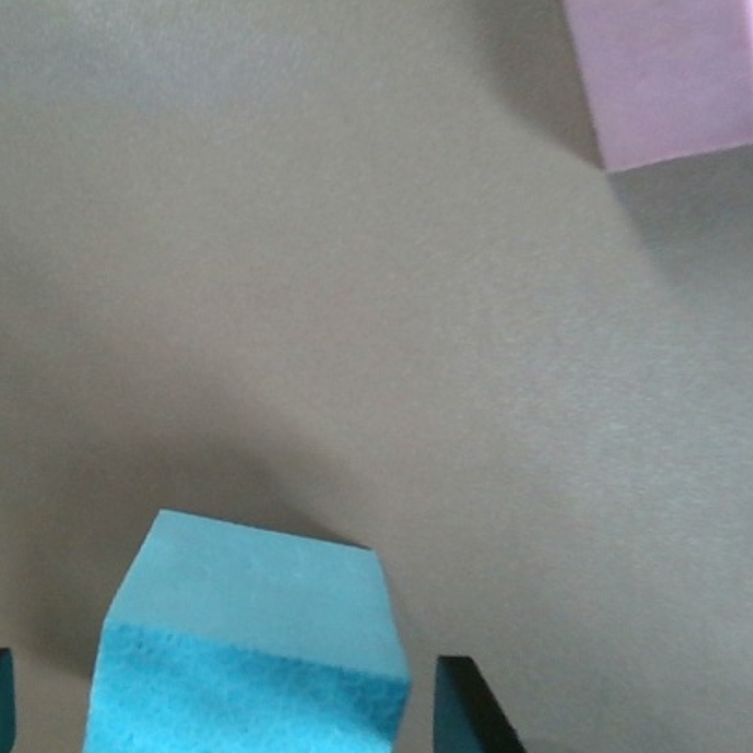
<question>Which half of the picture would contain the pink block located at x=702, y=60, left or right, after a flip that keeps the left and right edges where they are?</question>
<answer>Right</answer>
<question>If detections are sorted by top-left-origin y in ascending order, which comes first, the pink block located at x=702, y=60 or the light blue block located at x=250, y=685?</question>
<answer>The pink block</answer>
<question>Splitting the image down the middle and listing items per half, on which half's list, left or right, does the light blue block located at x=250, y=685 appear?</question>
<answer>Left</answer>
<question>Would the pink block located at x=702, y=60 have to move rightward in the picture to reach its centre?</question>
<answer>No</answer>
